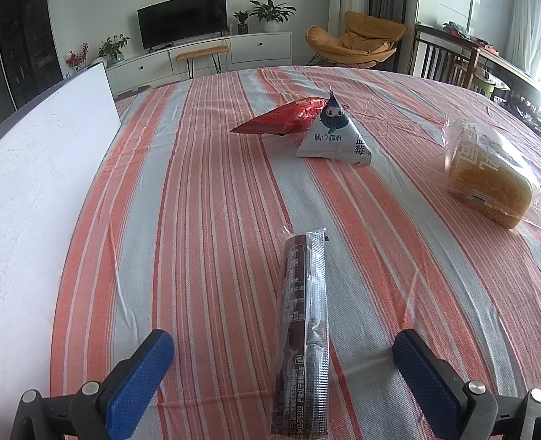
| lens-to-bagged bread loaf seen at (487, 178) distance | 0.135 m |
| the white triangular pouch seen at (335, 138) to the spot at pixel (71, 331) straight line | 0.218 m |
| camera-to-spot at pixel (337, 197) distance | 0.167 m |
| distant one of the spot at pixel (180, 332), the white triangular pouch seen at (335, 138) | The white triangular pouch seen at (335, 138) |
| the red snack packet seen at (283, 122) vs the spot at pixel (187, 424) farther | The red snack packet seen at (283, 122) |
| the spot at pixel (71, 331) depth value | 0.106 m |
| closest to lens, the spot at pixel (355, 427) or the spot at pixel (222, 138) | The spot at pixel (355, 427) |
| the spot at pixel (131, 369) range from camera | 0.070 m |
